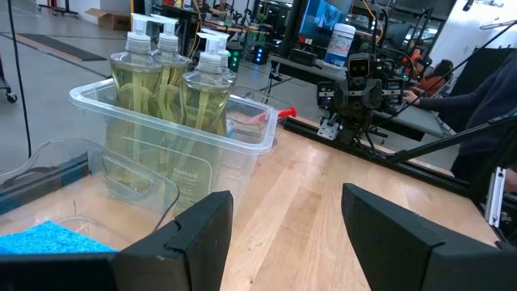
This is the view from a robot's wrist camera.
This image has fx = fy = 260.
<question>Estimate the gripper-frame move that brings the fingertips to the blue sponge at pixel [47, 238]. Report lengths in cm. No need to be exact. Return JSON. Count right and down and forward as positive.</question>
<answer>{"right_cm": -23, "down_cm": 13, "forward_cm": 12}</answer>
